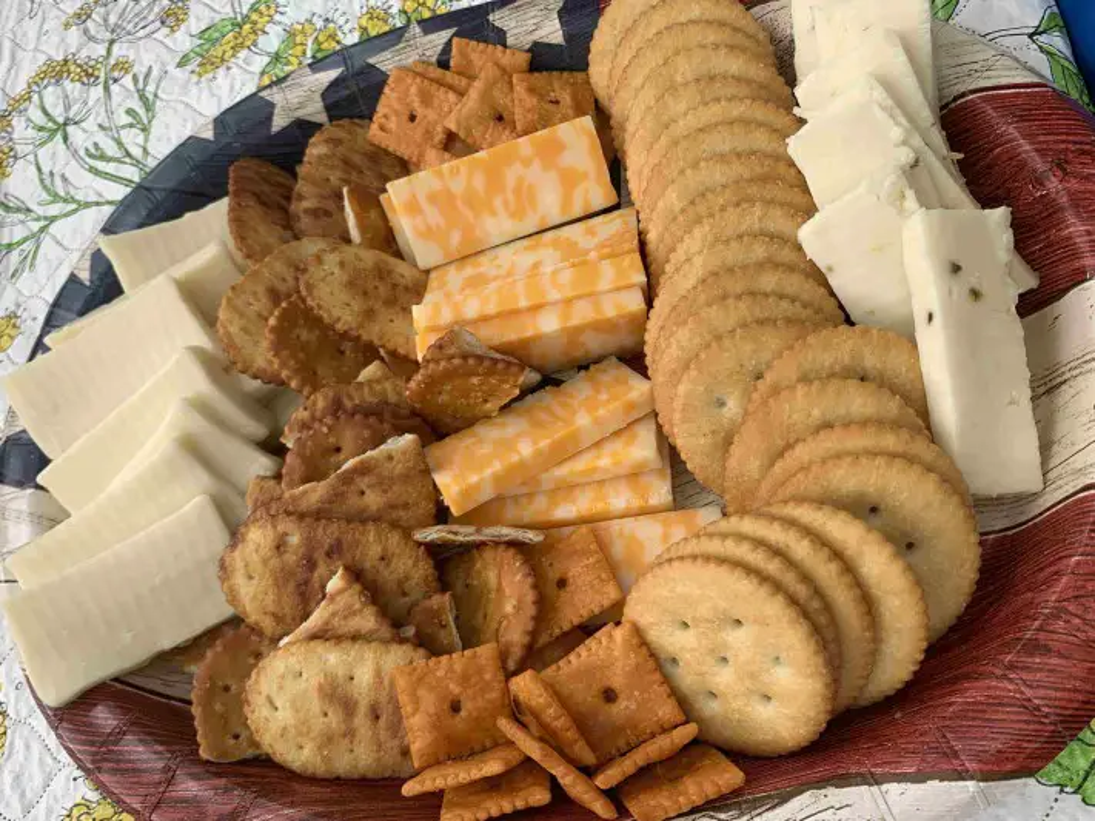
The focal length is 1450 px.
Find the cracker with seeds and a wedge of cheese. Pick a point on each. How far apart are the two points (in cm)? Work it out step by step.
Cracker with seeds: at (310, 559), depth ~ 32.9 cm
Wedge of cheese: at (125, 515), depth ~ 35.4 cm
Gap in the image plane ~ 5.0 cm
Depth gap = 35.4 - 32.9 = 2.5 cm
Distance = sqrt(gap in the image plane**2 + depth gap**2) = sqrt(5.0**2 + 2.5**2) = 5.6 cm
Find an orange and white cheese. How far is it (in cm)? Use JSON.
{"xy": [502, 194], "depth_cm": 36.4}
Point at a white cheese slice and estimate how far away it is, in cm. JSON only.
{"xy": [972, 347], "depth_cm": 29.7}
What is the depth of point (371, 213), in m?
0.377
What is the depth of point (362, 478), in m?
0.335
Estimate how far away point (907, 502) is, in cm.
28.9
